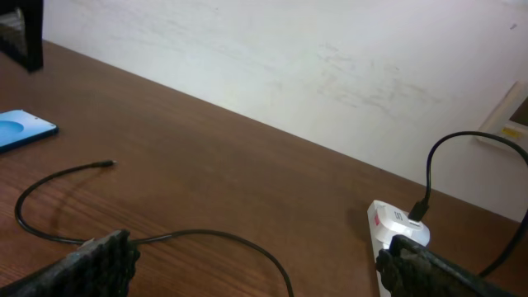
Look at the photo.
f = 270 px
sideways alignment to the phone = left: 0.321 m
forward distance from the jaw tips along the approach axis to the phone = 0.262 m
